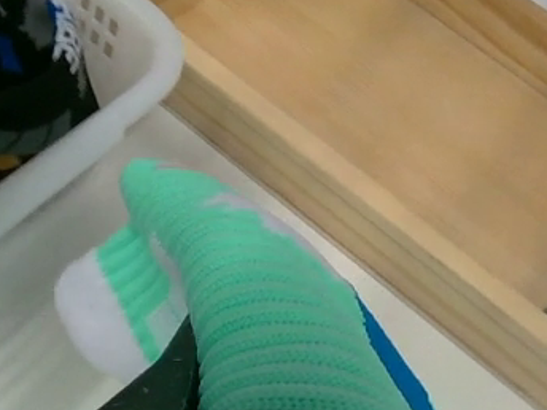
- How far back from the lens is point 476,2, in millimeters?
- 478 mm
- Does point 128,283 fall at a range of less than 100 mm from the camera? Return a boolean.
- False
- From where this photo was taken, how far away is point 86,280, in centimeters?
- 16.3 cm
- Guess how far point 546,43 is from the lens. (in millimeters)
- 464 mm
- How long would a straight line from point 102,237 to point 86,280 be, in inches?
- 7.5 in
